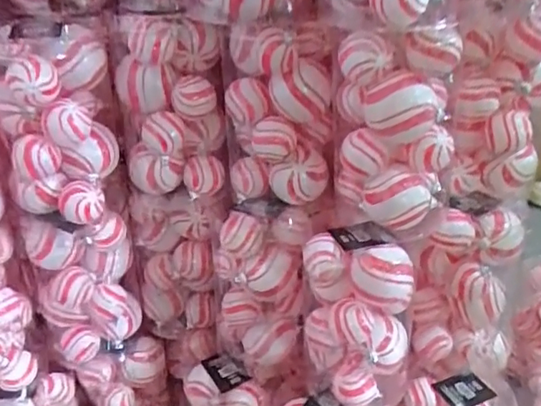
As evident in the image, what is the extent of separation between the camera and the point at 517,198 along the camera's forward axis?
2.142 feet

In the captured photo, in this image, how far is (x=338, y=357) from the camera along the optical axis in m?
0.66

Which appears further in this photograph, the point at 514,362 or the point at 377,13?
the point at 514,362

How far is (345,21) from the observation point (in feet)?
1.72

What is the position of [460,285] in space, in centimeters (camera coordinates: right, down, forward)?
(22.1, 9.6, 63.0)

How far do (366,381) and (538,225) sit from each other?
101.1 centimetres

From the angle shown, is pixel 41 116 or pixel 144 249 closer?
pixel 41 116

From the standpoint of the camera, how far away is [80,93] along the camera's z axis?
23.52 inches

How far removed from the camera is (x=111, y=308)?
70.2cm

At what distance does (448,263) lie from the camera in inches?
26.47

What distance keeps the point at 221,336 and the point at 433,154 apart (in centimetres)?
39.9

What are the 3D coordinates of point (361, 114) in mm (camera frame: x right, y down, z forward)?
(93, -90, 553)

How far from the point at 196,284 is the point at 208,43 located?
33.7cm

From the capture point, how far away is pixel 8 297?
0.63m

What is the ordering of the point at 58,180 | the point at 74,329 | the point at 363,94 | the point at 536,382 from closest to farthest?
1. the point at 363,94
2. the point at 58,180
3. the point at 74,329
4. the point at 536,382

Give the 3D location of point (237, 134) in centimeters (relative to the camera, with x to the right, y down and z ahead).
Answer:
(-3.9, -8.3, 65.2)

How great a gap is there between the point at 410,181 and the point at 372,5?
0.584ft

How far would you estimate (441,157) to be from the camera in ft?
1.84

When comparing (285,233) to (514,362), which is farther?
(514,362)

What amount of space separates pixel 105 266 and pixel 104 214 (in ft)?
0.26

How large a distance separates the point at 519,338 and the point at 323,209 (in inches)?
19.90

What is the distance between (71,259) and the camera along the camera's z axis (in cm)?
65.4

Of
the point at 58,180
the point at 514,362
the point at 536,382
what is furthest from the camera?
the point at 514,362
